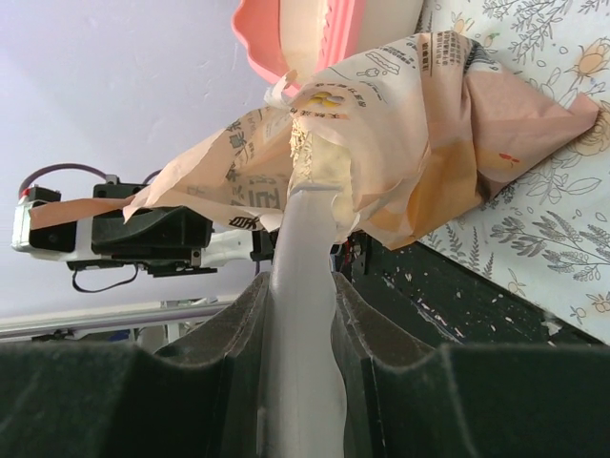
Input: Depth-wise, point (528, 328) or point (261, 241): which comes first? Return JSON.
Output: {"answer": "point (528, 328)"}
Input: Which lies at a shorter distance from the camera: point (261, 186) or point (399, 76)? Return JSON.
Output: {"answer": "point (399, 76)"}
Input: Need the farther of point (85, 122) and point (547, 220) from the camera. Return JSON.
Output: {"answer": "point (85, 122)"}
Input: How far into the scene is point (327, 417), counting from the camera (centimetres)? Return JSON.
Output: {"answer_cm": 9.3}
